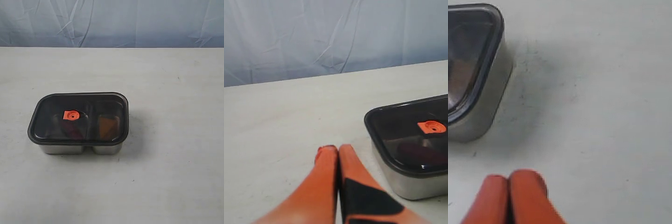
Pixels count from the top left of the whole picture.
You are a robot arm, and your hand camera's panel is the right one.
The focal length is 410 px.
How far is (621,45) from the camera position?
18.55 inches

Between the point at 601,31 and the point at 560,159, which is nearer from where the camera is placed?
the point at 560,159

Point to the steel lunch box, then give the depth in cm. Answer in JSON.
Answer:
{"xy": [483, 107], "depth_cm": 42.0}

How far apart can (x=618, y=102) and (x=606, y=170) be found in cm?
7.6

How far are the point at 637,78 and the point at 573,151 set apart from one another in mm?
103

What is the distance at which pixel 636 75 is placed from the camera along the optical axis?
0.445 meters

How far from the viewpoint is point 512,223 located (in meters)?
0.102

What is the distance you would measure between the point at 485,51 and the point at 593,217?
0.192 m

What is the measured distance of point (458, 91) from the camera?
39.9 cm

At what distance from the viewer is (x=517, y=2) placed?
558 millimetres

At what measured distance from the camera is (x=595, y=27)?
49.6 centimetres

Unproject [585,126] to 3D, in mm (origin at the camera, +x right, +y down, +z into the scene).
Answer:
(25, 14, 427)

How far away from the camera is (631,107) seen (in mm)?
426

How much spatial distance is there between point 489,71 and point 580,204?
0.512 feet

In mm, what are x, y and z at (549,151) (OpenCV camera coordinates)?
(-11, 41, 422)

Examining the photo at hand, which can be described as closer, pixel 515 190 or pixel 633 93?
pixel 515 190

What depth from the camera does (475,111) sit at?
40.0 centimetres
